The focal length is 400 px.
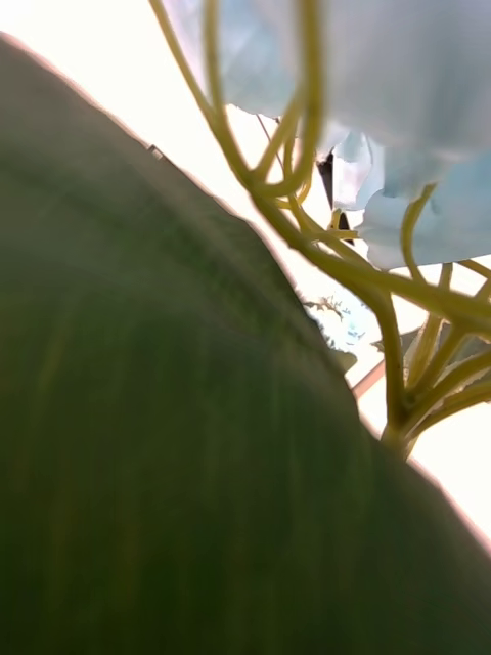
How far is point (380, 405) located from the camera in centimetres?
63.7

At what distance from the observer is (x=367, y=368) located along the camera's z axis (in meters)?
0.67

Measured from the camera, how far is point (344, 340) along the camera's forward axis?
0.76 m

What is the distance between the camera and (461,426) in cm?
50.0
